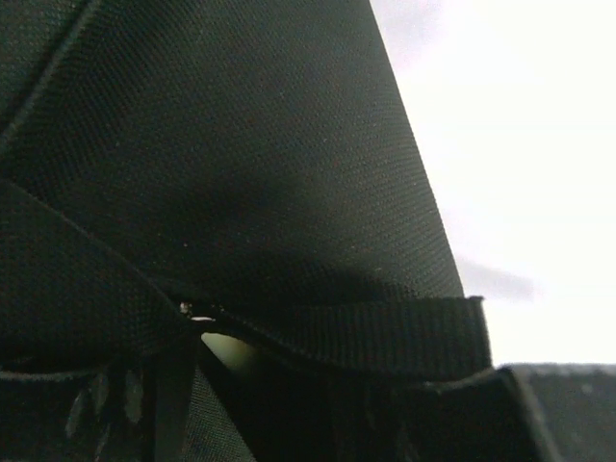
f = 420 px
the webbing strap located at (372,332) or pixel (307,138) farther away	Pixel (307,138)
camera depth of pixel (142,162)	0.088 metres
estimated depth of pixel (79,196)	0.080 metres
